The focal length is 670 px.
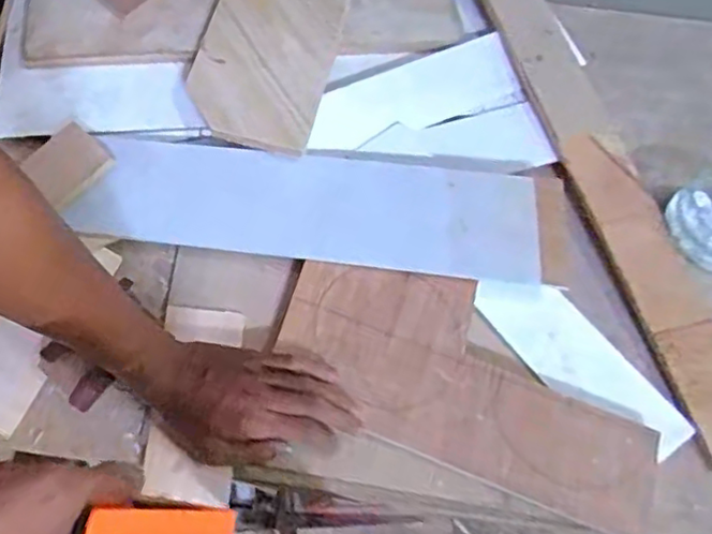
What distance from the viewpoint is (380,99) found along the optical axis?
689mm

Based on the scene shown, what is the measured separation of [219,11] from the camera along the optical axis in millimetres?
675

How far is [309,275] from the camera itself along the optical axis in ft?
2.03

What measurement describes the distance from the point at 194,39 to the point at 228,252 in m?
0.24

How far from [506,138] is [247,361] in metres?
0.35

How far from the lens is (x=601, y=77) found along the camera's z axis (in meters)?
0.77

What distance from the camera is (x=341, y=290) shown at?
61.7cm

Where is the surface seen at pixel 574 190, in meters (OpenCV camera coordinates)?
(0.199, -0.079, 0.697)

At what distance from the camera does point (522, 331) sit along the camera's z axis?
2.117 feet

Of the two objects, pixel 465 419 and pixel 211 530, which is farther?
pixel 465 419

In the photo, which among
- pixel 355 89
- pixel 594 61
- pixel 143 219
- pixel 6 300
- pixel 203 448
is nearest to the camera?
pixel 6 300

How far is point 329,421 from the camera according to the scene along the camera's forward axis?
0.56 m

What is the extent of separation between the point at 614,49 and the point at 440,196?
0.32m

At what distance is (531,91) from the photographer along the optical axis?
72.9cm

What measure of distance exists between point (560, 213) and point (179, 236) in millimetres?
347

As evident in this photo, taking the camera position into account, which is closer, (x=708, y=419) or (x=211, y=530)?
(x=211, y=530)

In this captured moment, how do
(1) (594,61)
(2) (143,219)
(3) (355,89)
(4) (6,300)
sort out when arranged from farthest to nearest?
(1) (594,61) → (3) (355,89) → (2) (143,219) → (4) (6,300)

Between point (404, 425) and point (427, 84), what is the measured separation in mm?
339

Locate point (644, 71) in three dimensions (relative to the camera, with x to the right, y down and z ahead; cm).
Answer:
(30.7, -22.2, 79.8)

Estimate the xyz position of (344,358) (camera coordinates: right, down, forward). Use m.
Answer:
(-0.015, 0.074, 0.595)

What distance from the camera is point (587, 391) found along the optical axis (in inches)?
25.25

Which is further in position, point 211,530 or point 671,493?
point 671,493

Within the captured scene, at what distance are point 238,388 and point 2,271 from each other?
23.6 centimetres
